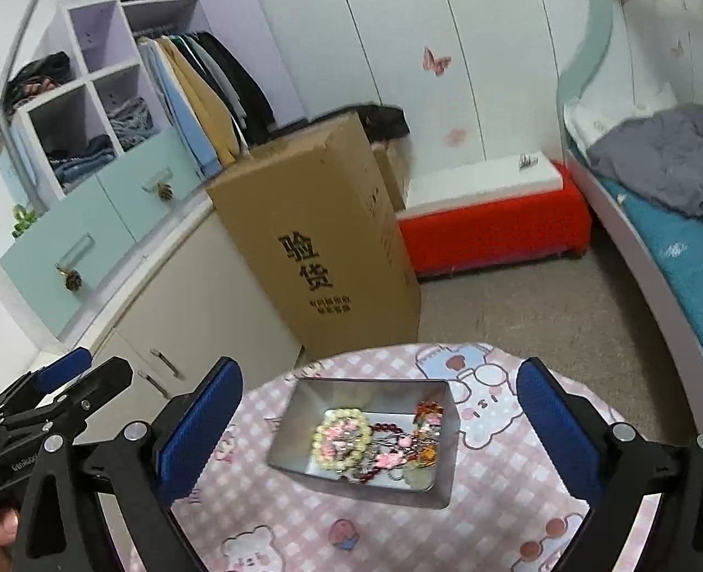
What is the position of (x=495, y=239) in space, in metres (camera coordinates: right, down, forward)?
(0.568, -0.180, 1.258)

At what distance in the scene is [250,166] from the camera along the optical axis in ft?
3.037

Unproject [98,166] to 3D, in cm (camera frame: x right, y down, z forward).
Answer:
(-71.7, -31.4, 71.7)

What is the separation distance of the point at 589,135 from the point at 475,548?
4.489 ft

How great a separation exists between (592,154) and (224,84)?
1415 millimetres

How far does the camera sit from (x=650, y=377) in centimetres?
74.6

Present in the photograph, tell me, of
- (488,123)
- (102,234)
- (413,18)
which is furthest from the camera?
(488,123)

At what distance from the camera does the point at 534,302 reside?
47.22 inches

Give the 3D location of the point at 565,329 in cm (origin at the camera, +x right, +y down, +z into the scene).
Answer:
(76.3, 16.7, 105.1)

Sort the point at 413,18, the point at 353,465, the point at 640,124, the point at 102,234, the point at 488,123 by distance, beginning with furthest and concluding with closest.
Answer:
the point at 488,123 > the point at 413,18 > the point at 640,124 > the point at 102,234 > the point at 353,465

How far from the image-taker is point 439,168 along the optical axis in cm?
146.8

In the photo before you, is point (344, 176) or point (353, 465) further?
point (344, 176)

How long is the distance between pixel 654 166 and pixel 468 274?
925 millimetres

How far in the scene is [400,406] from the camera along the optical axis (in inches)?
12.08

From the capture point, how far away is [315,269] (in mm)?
1069

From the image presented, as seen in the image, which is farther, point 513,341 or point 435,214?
point 435,214

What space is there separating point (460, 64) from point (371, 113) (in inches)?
18.23

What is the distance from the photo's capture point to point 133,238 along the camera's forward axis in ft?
2.721

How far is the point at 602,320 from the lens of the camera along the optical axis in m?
0.991

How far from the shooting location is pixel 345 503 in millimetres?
269

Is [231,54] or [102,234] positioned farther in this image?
[231,54]

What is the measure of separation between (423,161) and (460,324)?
75.1cm

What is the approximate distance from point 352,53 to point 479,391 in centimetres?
139.8
